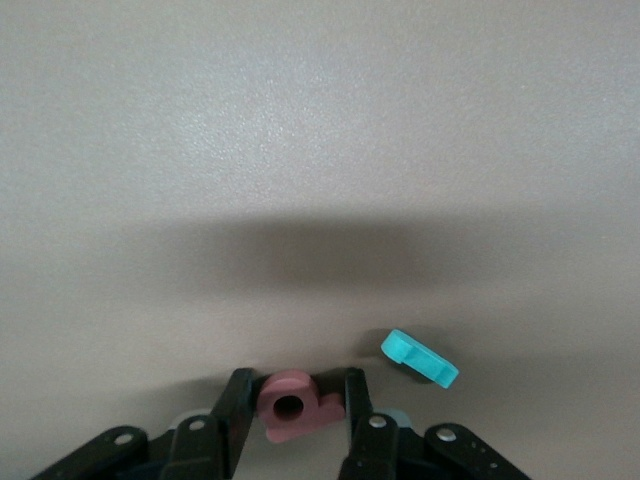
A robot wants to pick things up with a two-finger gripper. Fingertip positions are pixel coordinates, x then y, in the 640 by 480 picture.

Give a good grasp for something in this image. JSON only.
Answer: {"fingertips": [[395, 387], [441, 322]]}

